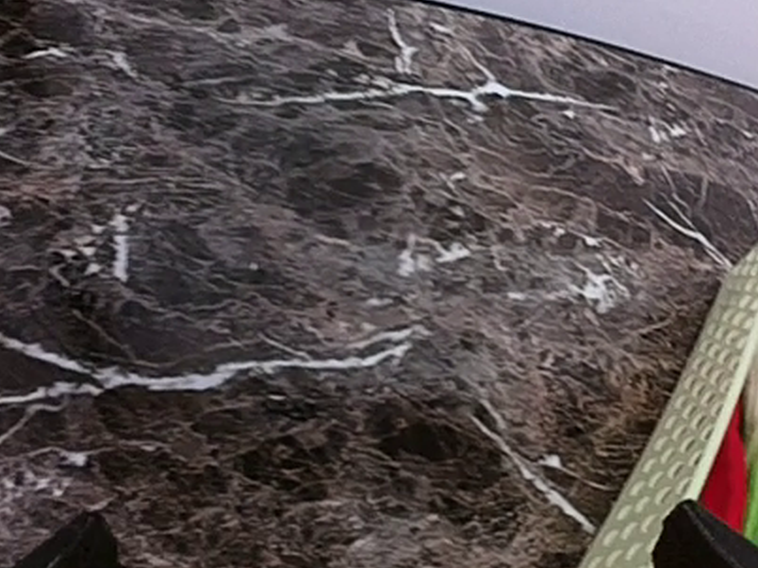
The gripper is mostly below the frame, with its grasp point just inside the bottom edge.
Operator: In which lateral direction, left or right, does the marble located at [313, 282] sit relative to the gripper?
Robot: left
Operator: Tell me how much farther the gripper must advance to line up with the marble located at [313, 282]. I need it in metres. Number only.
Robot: 0.218
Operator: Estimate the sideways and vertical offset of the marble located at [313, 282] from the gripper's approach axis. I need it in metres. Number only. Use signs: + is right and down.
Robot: [-0.035, 0.077]
